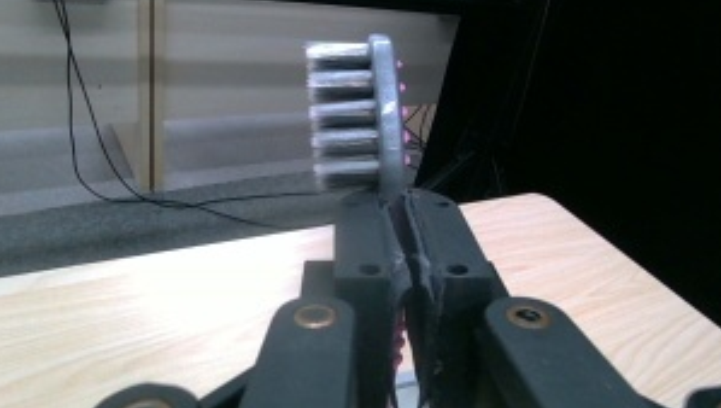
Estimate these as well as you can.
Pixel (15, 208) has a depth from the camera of 140 centimeters.
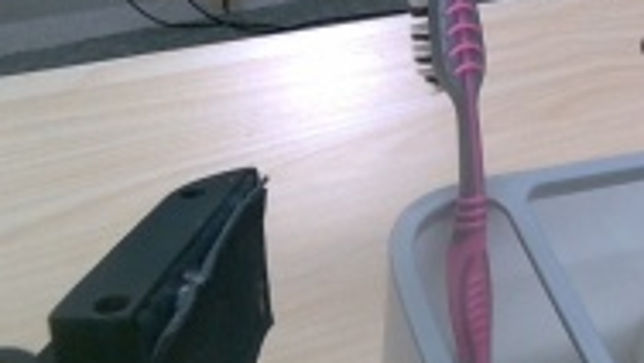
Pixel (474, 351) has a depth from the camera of 20 centimeters.
